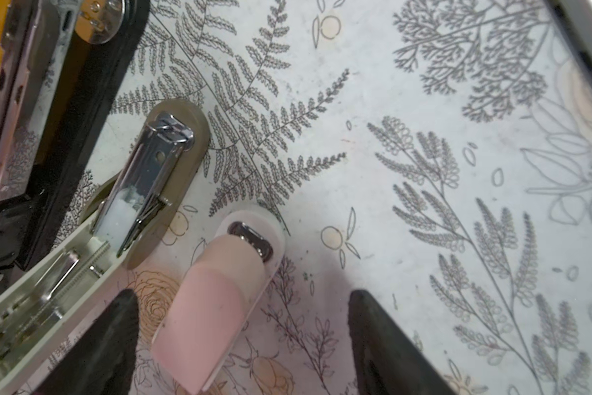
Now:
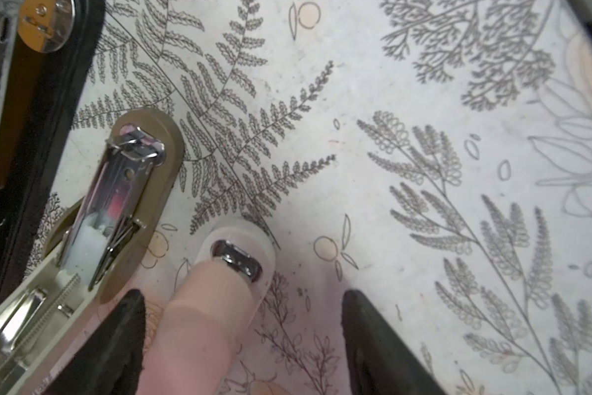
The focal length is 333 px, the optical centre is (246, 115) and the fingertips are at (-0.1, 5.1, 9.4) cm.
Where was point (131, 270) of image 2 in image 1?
[153, 245]
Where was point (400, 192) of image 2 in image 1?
[403, 190]
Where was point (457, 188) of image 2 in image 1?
[454, 190]
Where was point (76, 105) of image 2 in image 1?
[116, 92]
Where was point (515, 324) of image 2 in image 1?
[501, 319]
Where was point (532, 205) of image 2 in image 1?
[521, 210]
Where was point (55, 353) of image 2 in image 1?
[81, 312]
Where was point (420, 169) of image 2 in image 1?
[422, 170]
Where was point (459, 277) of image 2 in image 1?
[452, 272]
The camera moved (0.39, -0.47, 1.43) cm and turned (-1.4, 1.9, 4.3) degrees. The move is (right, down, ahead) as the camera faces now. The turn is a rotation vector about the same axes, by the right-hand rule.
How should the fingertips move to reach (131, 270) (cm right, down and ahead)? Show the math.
Same point in image 1: (153, 245)
Lens distortion: small
Without the rotation = (153, 245) rotated by (1.4, -1.9, -4.3) degrees = (152, 244)
Parallax in y = 244 - 270 = -26 px
Pixels from centre = 244 - 115 = 129 px
Depth = (focal length · move down - pixels from centre · move ahead) / parallax = (333 · (-0.47) - 129 · 1.43) / (-26) = (-156.51 - 184.47) / (-26) = -340.98 / (-26) = 13.1 cm
Right of the camera ≈ -4.5 cm
Down from the camera ≈ 5.7 cm
From the fingertips = (right, down, depth) - fingertips = (-4.5, 5.7, 13.1) - (-0.1, 5.1, 9.4) = (-4.4, 0.6, 3.7) cm
Between the fingers? no
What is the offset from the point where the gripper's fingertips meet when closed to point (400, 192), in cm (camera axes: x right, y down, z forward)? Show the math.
Same point in image 1: (403, 190)
Lens distortion: small
Without the rotation = (403, 190) rotated by (1.4, -1.9, -4.3) degrees = (394, 169)
Parallax in y = 169 - 192 = -23 px
Pixels from centre = 169 - 115 = 54 px
Depth = (focal length · move down - pixels from centre · move ahead) / parallax = (333 · (-0.47) - 54 · 1.43) / (-23) = (-156.51 - 77.22) / (-23) = -233.73 / (-23) = 10.2 cm
Right of the camera ≈ 4.7 cm
Down from the camera ≈ 2.2 cm
From the fingertips = (right, down, depth) - fingertips = (4.7, 2.2, 10.2) - (-0.1, 5.1, 9.4) = (4.8, -2.9, 0.8) cm
Between the fingers? no
